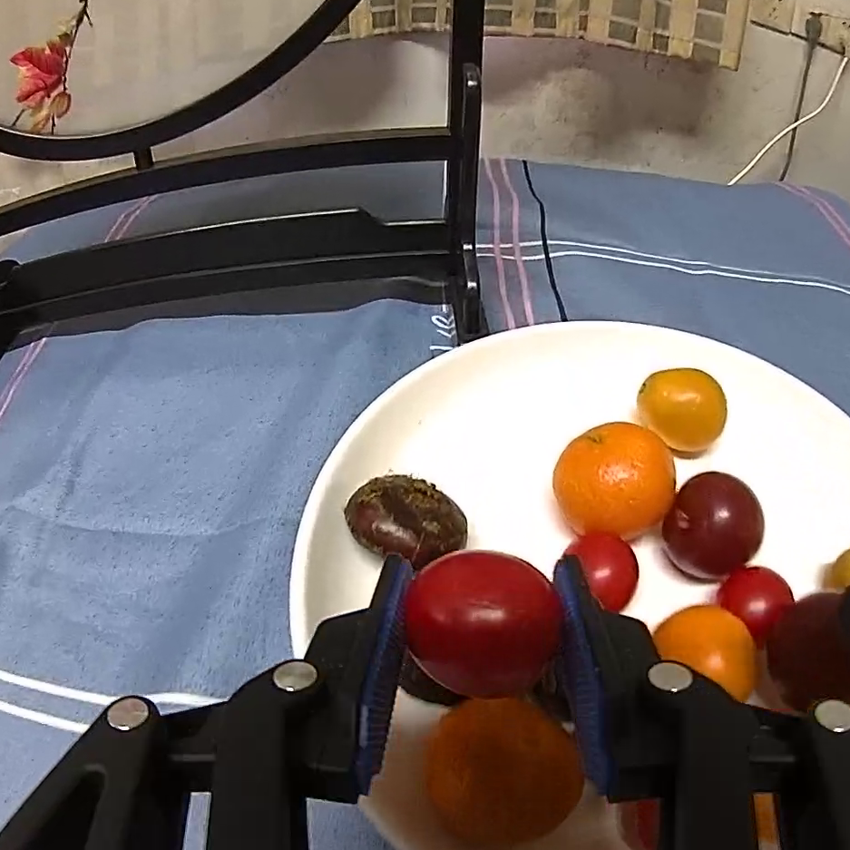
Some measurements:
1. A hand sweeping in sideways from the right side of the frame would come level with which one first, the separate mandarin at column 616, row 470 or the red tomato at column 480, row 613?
the separate mandarin
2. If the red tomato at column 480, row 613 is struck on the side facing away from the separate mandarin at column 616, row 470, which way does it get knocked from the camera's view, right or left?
right
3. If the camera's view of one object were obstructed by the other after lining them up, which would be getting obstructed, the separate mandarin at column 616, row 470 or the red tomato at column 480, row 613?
the separate mandarin
